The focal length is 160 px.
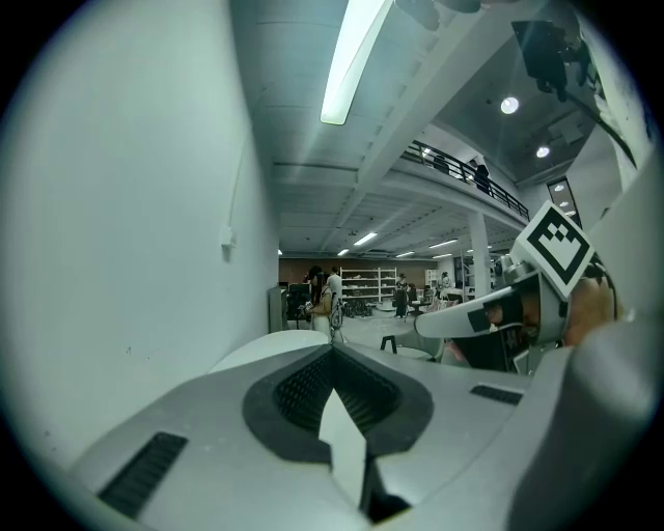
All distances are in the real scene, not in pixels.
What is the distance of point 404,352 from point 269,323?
229.6cm

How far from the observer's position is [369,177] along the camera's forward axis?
5.722 ft

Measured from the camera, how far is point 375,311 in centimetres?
503.6

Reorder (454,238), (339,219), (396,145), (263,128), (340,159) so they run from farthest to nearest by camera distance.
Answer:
(454,238) → (339,219) → (340,159) → (396,145) → (263,128)

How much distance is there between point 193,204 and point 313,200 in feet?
8.413

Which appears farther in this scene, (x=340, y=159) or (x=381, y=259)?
(x=381, y=259)

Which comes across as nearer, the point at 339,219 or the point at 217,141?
the point at 217,141

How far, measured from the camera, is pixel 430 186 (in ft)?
6.769

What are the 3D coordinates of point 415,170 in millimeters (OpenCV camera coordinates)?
(1254, -1424, 1925)

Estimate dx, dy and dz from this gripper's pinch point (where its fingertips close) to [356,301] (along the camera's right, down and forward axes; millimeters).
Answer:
(859, 1090, 4989)

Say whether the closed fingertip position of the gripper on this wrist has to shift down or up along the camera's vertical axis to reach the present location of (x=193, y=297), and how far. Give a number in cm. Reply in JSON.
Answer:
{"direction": "down", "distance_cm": 5.3}

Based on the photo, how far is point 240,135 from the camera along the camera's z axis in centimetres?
66.2

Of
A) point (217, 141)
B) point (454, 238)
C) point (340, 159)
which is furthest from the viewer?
point (454, 238)

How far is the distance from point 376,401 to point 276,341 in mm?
994

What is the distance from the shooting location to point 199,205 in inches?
17.97

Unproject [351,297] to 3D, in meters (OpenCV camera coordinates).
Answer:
(0.689, 0.997, 5.081)

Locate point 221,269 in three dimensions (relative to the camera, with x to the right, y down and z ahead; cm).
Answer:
(-52.3, 1.0, 66.6)

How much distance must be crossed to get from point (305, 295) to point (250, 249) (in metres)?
3.176

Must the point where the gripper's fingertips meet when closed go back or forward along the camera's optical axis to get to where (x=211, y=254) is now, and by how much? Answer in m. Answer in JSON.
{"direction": "forward", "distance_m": 0.458}

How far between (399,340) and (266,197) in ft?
6.324

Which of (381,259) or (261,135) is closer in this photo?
(261,135)

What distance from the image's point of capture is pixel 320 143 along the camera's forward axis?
4.744 feet

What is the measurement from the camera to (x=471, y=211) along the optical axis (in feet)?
7.783

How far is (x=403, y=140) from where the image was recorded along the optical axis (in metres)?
1.117

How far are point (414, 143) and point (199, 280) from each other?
3674 millimetres

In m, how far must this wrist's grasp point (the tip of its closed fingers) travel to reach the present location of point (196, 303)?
0.609

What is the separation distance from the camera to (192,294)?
17.29 inches
